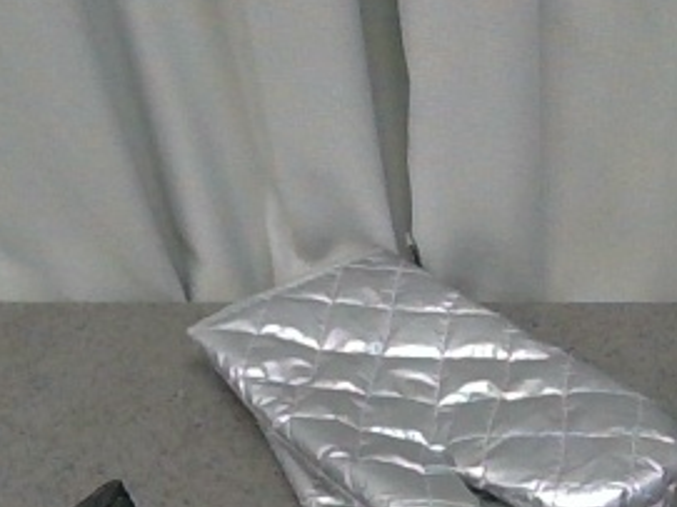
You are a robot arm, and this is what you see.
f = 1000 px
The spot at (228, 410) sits 23 in from the camera.
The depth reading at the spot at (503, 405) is 20 in.
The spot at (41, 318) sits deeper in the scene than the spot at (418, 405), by 6 in.
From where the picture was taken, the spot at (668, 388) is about 23 in away.
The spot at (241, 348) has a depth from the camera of 22 in.
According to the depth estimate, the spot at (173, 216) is 27 in from the camera.
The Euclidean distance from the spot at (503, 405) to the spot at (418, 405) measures 2 in.
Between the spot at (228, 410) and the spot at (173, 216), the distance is 6 in.
